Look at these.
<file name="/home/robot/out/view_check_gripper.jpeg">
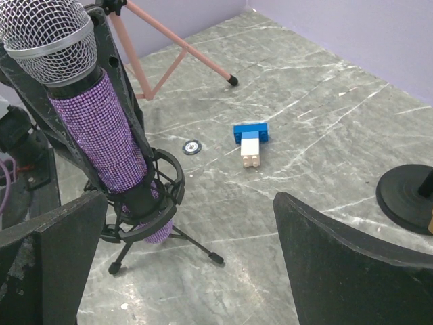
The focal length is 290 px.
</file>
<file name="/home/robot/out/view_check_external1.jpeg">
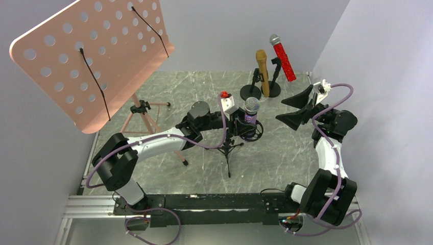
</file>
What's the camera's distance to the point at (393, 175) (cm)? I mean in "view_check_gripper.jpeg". 46.9 centimetres
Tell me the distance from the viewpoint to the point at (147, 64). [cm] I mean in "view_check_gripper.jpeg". 85.7 centimetres
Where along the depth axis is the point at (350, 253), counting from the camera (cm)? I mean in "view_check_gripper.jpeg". 7.6 centimetres
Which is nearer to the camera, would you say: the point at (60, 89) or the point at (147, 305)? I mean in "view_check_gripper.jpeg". the point at (60, 89)
